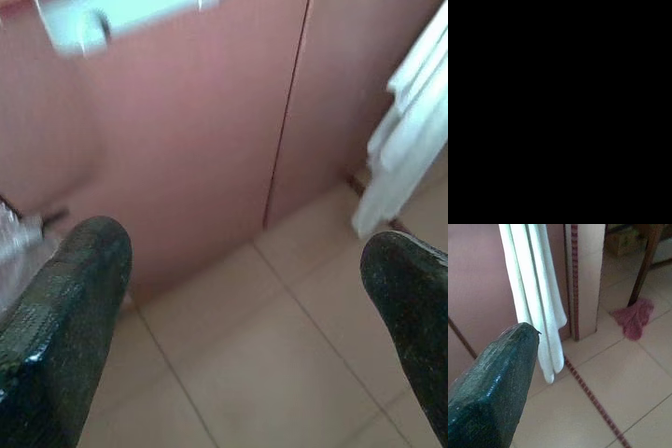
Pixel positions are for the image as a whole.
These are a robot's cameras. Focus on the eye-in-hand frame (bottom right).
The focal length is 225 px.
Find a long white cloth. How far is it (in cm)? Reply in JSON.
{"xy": [530, 284], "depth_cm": 48.8}
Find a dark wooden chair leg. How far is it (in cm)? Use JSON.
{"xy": [649, 250], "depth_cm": 84.5}
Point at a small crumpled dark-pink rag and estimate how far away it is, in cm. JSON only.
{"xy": [634, 316], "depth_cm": 110.4}
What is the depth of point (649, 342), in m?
1.023
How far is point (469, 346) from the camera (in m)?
0.685
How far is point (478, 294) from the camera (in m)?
0.566
